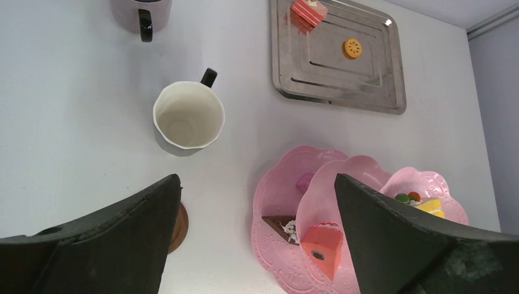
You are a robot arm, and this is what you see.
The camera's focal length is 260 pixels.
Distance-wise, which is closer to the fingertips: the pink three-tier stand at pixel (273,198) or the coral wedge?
Pretty sure it's the coral wedge.
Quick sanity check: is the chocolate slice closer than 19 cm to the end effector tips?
Nope
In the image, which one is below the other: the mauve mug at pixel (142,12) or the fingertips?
The fingertips appear below the mauve mug at pixel (142,12) in the image.
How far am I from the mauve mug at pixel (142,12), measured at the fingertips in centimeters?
Close to 31.2 cm.
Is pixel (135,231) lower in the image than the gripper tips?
Yep.
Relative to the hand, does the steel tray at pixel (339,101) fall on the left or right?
It's right for the steel tray.
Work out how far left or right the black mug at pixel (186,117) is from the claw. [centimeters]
It comes to 11.1 cm to the left.
